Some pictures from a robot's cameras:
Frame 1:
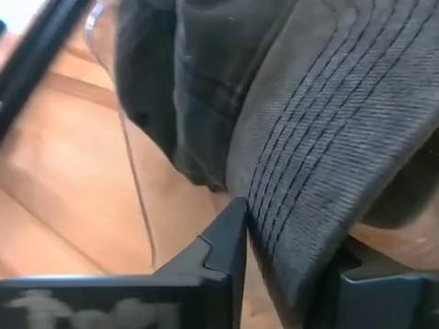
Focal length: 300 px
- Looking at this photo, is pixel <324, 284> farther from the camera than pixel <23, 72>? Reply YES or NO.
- NO.
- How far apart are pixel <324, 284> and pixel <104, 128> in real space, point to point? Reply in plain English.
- The real-world distance between pixel <324, 284> and pixel <104, 128> is approximately 34.2 cm.
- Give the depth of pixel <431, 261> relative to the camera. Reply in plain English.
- The range from the camera to pixel <431, 261> is 17.2 cm.
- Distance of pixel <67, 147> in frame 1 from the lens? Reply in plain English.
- Pixel <67, 147> in frame 1 has a depth from the camera of 38.0 cm.
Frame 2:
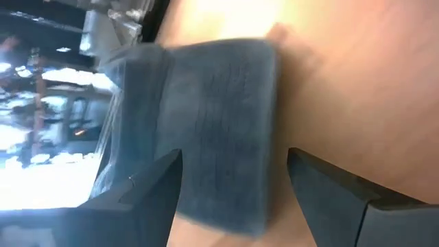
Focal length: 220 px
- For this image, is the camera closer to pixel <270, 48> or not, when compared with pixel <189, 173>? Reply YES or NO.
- YES.
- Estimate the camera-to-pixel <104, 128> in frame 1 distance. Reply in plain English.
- Seen from the camera, pixel <104, 128> in frame 1 lies at a depth of 36.2 cm.
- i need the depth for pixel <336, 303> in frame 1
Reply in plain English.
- Seen from the camera, pixel <336, 303> in frame 1 lies at a depth of 6.0 cm.
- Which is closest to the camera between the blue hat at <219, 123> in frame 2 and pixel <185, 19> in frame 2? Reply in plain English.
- From the camera's viewpoint, the closer of the blue hat at <219, 123> in frame 2 and pixel <185, 19> in frame 2 is the blue hat at <219, 123> in frame 2.
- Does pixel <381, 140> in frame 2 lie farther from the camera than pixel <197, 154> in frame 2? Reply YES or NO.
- NO.
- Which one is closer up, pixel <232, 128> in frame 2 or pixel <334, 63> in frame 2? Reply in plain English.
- Pixel <232, 128> in frame 2 and pixel <334, 63> in frame 2 differ in depth, and the closer of them is pixel <334, 63> in frame 2.
